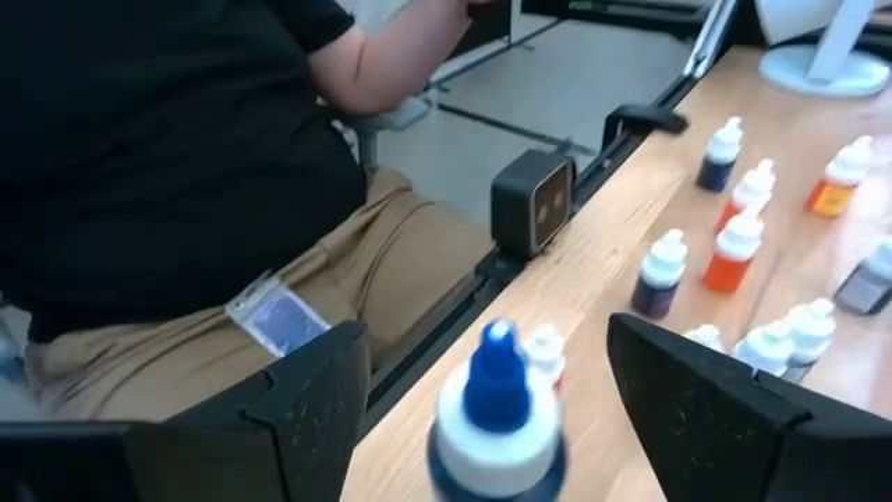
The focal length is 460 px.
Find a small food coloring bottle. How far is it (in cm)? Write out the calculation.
Position in the image: (722, 151)
Edge pixels: (707, 190), (736, 117)
Apparent span = sqrt((736 - 707)^2 + (190 - 117)^2) = 79 px
Actual span: about 4.9 cm
Distance = focal length * actual span / apparent span = 460 * 4.9 / 79 = 28.5 cm
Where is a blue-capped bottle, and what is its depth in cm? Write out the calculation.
Position in the image: (496, 445)
Edge pixels: (436, 410), (559, 410)
Apparent span = 559 - 436 = 123 px
Actual span: about 2.7 cm
Distance = focal length * actual span / apparent span = 460 * 2.7 / 123 = 10.1 cm
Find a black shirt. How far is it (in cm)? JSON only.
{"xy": [181, 173], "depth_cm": 46.1}
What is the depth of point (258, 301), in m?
0.52
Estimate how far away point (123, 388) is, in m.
0.45
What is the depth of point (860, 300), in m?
0.22
